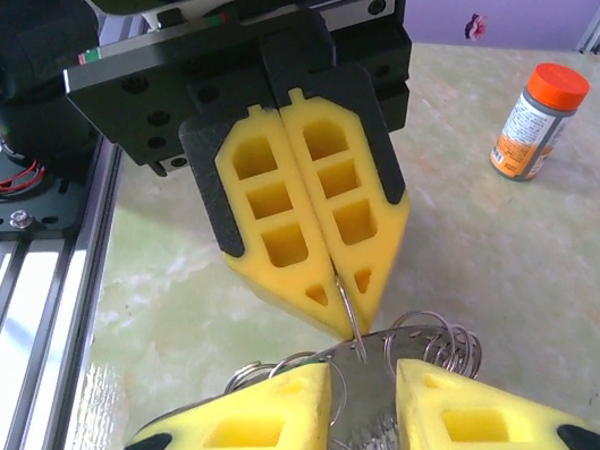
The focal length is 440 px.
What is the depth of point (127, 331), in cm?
28.8
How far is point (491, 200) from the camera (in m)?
0.435
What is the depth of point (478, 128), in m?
0.513
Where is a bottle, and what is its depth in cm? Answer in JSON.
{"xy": [555, 90], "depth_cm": 38.4}
